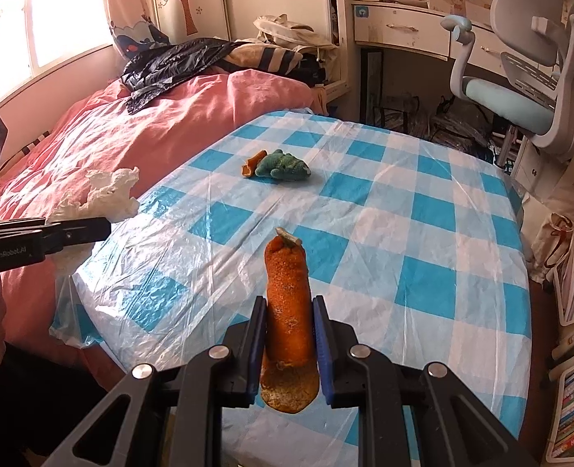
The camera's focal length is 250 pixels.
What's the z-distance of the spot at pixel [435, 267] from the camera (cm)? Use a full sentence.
The camera is separated from the spot at pixel [435, 267] by 20.0 centimetres.

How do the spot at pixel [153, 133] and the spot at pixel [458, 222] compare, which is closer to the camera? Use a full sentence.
Depth-wise, of the spot at pixel [153, 133] and the spot at pixel [458, 222], the nearer is the spot at pixel [458, 222].

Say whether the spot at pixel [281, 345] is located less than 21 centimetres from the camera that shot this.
yes

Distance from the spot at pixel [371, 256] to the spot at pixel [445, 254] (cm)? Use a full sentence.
The distance separating the spot at pixel [445, 254] and the spot at pixel [371, 256] is roughly 7.8 centimetres.

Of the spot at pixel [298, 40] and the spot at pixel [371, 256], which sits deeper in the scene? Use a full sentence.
In this photo, of the spot at pixel [298, 40] and the spot at pixel [371, 256], the more distant one is the spot at pixel [298, 40].

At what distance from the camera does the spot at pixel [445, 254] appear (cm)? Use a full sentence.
From the viewpoint of this photo, the spot at pixel [445, 254] is 21.0 centimetres away.

